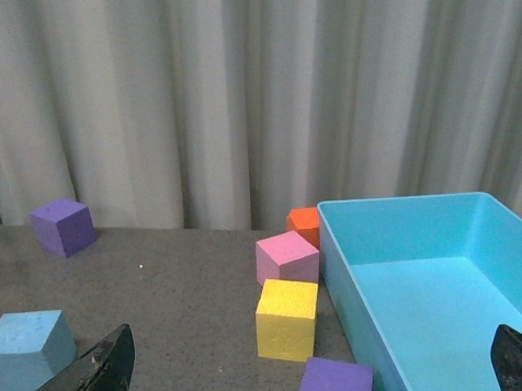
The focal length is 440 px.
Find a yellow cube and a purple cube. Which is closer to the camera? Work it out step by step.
Yellow cube: at (285, 314), depth: about 43.0 cm
Purple cube: at (61, 222), depth: about 62.3 cm
Compare the depths: 43.0 < 62.3
Closer: yellow cube
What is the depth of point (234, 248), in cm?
66.7
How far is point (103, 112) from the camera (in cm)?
63.0
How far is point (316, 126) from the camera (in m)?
0.654
